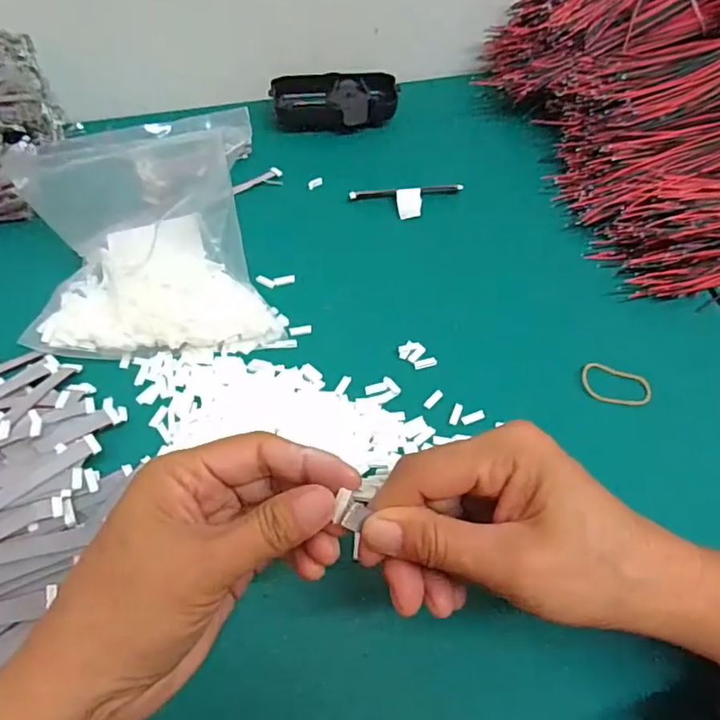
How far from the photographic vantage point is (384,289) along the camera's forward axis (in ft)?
1.29

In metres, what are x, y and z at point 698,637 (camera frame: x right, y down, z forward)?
(0.120, 0.098, 0.198)

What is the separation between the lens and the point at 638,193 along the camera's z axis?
396mm

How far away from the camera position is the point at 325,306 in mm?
384

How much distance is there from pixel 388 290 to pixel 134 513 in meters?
0.24

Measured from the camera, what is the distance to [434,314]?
1.241 feet

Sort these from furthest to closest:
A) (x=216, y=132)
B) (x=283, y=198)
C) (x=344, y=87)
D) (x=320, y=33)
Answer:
(x=320, y=33) → (x=344, y=87) → (x=283, y=198) → (x=216, y=132)

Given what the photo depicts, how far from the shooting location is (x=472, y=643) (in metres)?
0.28

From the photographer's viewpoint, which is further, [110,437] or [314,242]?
[314,242]

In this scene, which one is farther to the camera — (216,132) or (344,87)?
(344,87)

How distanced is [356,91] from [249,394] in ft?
1.01

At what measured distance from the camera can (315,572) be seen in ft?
0.73

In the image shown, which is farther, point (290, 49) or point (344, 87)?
point (290, 49)

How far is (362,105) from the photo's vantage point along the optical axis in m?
0.48

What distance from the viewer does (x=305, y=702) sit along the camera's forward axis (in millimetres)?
266

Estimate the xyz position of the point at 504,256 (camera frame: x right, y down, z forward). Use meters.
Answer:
(0.106, -0.076, 0.412)

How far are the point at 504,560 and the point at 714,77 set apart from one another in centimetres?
40.3

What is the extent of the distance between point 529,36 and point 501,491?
44.9 centimetres

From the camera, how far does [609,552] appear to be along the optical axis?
198mm

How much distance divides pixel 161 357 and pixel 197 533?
17.3 centimetres

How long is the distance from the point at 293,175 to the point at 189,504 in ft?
1.05

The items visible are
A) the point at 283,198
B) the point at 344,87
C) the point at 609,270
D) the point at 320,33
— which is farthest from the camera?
the point at 320,33

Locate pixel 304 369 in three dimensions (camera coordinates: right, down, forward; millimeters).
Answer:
(-34, 6, 348)
